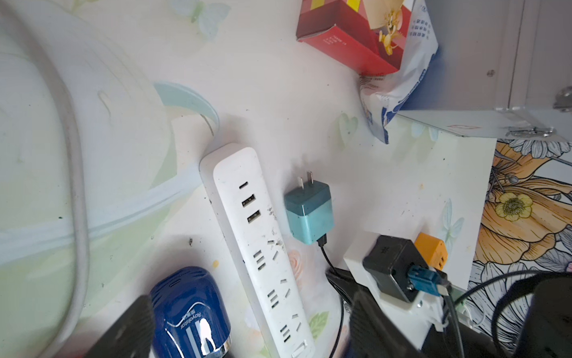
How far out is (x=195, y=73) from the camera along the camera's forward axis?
0.622 ft

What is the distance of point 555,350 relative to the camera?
187mm

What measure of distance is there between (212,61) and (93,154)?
0.103m

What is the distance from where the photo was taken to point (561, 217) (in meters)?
0.613

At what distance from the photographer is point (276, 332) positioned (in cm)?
25.3

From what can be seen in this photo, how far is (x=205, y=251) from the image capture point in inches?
8.67

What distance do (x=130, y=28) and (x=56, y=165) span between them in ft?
0.300

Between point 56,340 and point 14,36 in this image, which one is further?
point 56,340

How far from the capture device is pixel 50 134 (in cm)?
14.0

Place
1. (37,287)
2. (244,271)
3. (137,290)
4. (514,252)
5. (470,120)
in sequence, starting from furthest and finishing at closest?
(514,252), (470,120), (244,271), (137,290), (37,287)

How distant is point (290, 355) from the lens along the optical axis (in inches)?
10.69

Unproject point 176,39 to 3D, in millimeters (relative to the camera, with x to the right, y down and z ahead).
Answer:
(-78, -92, 176)

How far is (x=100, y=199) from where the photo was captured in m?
0.163

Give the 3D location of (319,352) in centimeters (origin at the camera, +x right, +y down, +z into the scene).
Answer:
(3.7, 19.4, 34.7)

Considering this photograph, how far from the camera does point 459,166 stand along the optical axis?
1.765 ft

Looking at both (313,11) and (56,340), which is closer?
(56,340)

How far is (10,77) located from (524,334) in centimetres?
35.0

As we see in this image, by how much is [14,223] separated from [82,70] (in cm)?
9.1

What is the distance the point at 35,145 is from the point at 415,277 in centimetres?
28.2

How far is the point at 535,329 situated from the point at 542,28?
0.708ft

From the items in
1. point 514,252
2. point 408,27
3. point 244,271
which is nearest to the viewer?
point 244,271

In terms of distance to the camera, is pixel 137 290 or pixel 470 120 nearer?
pixel 137 290

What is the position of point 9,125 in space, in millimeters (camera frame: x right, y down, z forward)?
(-150, -27, 128)
